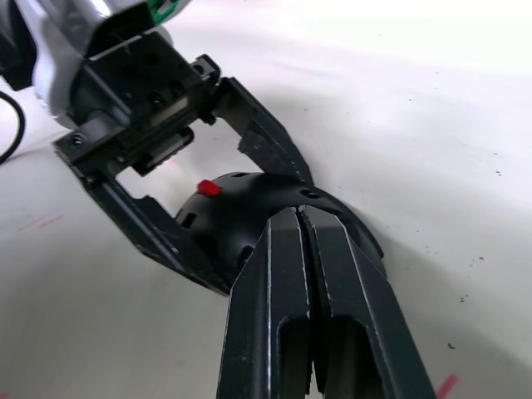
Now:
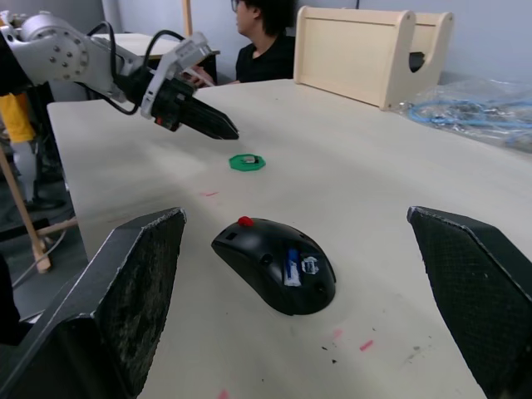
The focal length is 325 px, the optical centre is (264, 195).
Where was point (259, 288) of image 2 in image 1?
hidden
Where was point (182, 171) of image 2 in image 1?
hidden
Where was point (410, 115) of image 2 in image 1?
out of view
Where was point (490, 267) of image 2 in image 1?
on the gripper
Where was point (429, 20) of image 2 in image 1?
out of view
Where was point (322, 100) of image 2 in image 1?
out of view
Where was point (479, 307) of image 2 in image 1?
on the gripper
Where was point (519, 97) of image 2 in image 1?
out of view
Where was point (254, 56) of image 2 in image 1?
out of view
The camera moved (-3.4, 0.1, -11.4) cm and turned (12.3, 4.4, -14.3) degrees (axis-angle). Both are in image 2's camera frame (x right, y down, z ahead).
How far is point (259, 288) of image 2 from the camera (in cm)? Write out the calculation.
Same point in image 1: hidden, so can't triangulate
Estimated depth ≈ 23.3 cm
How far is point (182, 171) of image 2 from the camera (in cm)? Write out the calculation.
Same point in image 1: hidden, so can't triangulate
Estimated depth ≈ 41.0 cm
